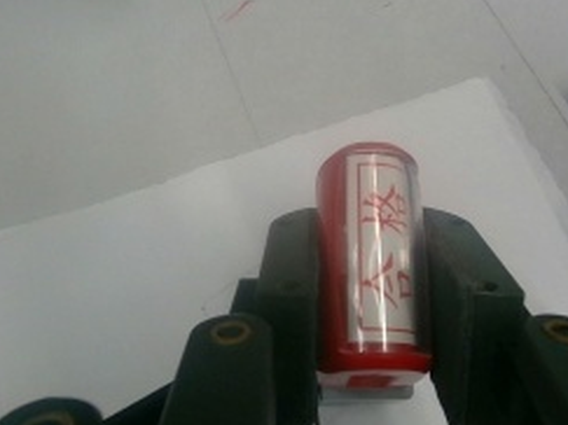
How far does the camera sit from the spot at (291, 201) (centimetres)?
=> 14.6
What is the depth value of the spot at (557, 206) (centimetres)?
=> 14.0
Out of the spot at (94, 127) and the spot at (248, 269), which one is the farther away?
=> spot at (94, 127)
